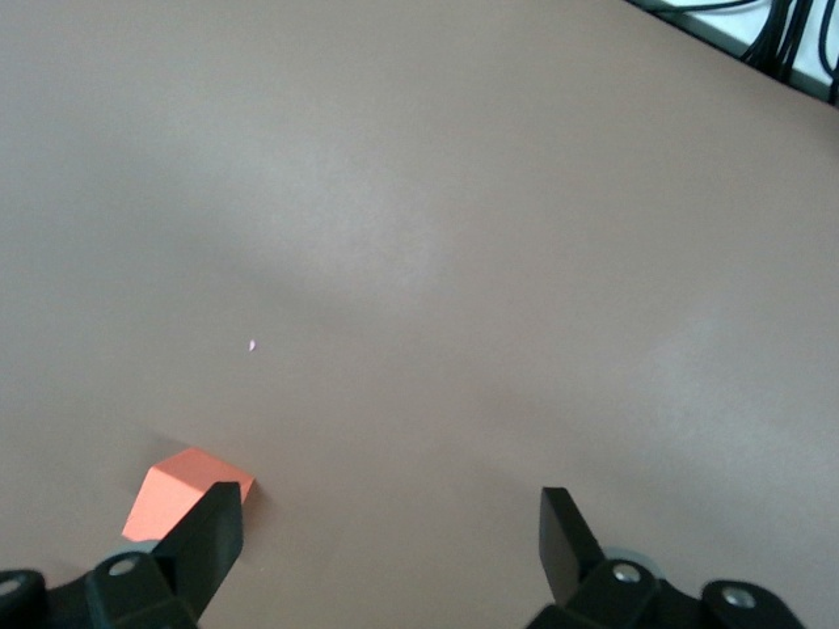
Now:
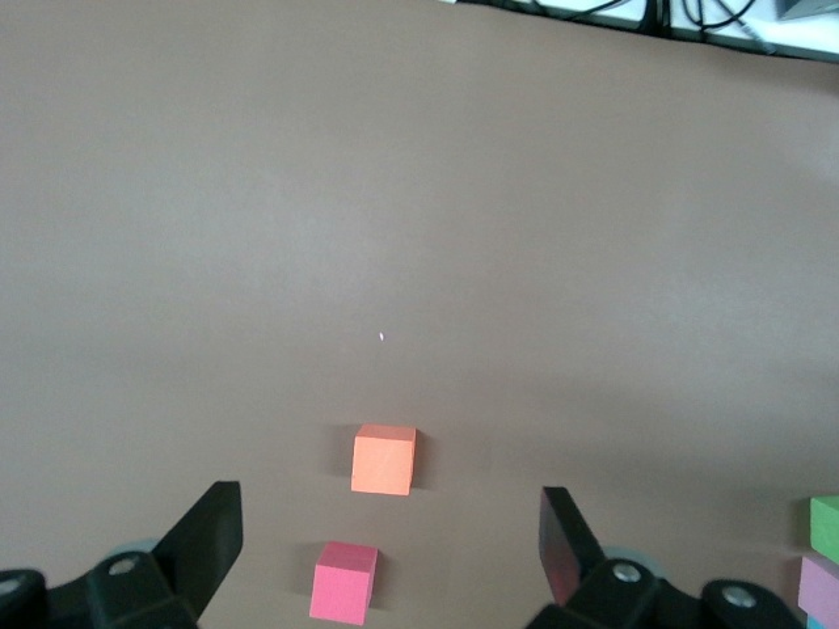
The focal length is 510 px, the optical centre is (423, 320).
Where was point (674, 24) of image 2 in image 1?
[798, 65]
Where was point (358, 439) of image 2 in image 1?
[152, 473]
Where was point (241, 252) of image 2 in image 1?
[121, 172]
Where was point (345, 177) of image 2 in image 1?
[279, 122]
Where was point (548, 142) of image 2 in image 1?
[560, 167]
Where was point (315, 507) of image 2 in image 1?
[99, 524]
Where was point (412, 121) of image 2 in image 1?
[390, 77]
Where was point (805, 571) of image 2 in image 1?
out of view
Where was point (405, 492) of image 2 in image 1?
hidden
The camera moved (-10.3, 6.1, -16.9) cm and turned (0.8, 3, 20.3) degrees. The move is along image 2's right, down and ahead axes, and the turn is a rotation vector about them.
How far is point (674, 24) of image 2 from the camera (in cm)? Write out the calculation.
Same point in image 1: (798, 65)
Lens distortion: small
With the camera's turn undone = (798, 65) rotated by (-0.8, -3, -20.3) degrees = (652, -24)
Disparity in y = -24 - 24 = -48 px
Pixels from centre = -24 - 320 = -344 px
Depth = (focal length * move down - pixels from centre * move ahead) / disparity = (510 * 6.1 - (-344) * (-16.9)) / (-48) = (3111 - 5813.6) / (-48) = -2702.6 / (-48) = 56.3 cm
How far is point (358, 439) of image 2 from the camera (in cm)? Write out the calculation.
Same point in image 1: (152, 473)
Lens distortion: small
With the camera's turn undone = (152, 473) rotated by (-0.8, -3, -20.3) degrees = (190, 577)
Disparity in x = 190 - 358 = -168 px
Pixels from centre = 190 - 423 = -233 px
Depth = (focal length * move right - pixels from centre * move ahead) / disparity = (510 * (-10.3) - (-233) * (-16.9)) / (-168) = (-5253 - 3937.7) / (-168) = -9190.7 / (-168) = 54.7 cm
